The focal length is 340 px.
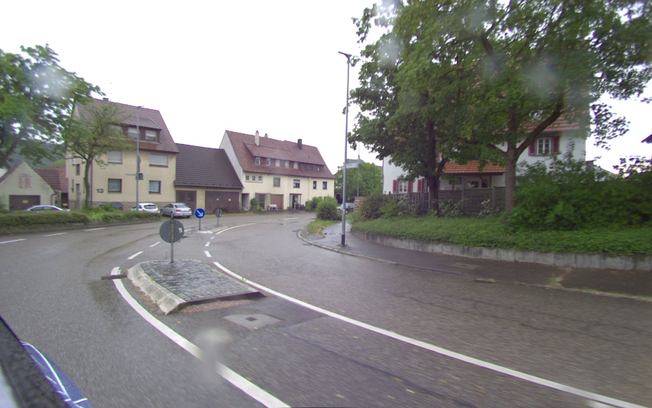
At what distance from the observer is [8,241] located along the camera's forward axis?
46.3 feet

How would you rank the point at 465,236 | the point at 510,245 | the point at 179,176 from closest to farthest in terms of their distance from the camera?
1. the point at 510,245
2. the point at 465,236
3. the point at 179,176

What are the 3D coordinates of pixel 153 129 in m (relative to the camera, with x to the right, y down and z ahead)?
(-18.08, -7.64, 36.51)

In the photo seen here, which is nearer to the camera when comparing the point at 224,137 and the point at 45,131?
the point at 45,131

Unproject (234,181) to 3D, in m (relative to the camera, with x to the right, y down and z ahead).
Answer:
(-11.21, -2.72, 44.09)

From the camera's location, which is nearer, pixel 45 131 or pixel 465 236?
pixel 465 236

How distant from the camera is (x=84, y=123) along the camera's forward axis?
20.7m

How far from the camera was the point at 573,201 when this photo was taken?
33.3 feet

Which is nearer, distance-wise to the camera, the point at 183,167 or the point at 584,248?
the point at 584,248

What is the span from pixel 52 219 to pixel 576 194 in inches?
946

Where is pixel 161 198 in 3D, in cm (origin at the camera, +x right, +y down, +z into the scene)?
(-1746, -43, 3702)

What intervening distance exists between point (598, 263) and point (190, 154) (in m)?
42.1

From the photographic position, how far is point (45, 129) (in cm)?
2034

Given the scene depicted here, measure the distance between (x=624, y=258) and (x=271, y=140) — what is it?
48155mm

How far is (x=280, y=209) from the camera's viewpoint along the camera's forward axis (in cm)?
4936

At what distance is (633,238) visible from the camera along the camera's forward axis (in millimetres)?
8536

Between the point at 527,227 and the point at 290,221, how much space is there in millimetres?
25479

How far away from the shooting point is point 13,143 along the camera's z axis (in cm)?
2130

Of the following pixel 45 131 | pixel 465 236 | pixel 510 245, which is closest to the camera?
pixel 510 245

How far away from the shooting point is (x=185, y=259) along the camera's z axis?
416 inches

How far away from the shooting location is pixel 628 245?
851 centimetres

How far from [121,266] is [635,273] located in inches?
514

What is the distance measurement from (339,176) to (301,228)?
4193cm
